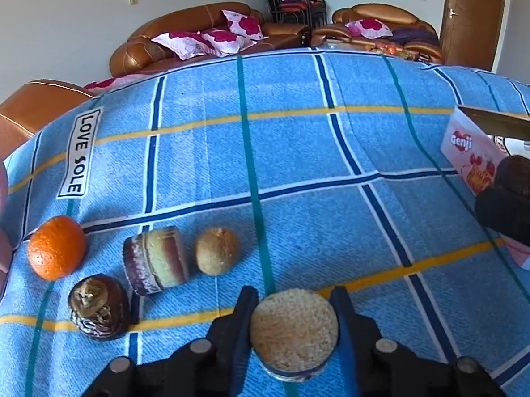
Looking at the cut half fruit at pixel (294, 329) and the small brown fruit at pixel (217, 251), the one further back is the small brown fruit.
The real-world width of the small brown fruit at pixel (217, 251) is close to 1.0 inches.
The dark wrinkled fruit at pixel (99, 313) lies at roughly 4.2 inches from the camera.
